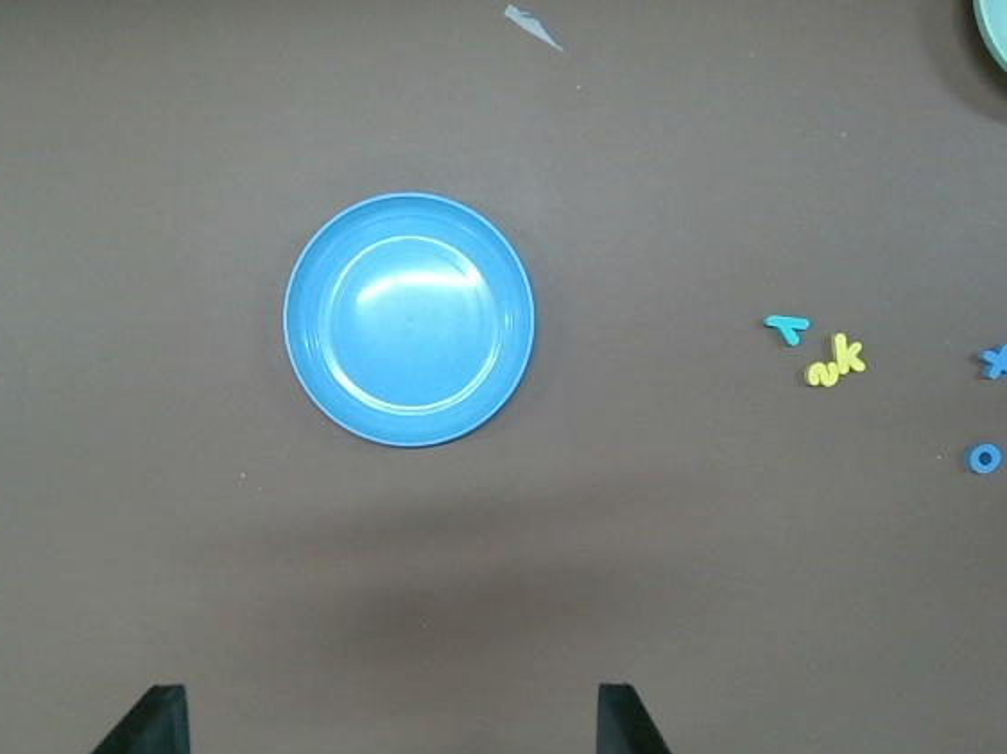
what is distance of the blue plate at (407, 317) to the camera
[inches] 22.2 in
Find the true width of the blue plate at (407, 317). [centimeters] 19.6 cm
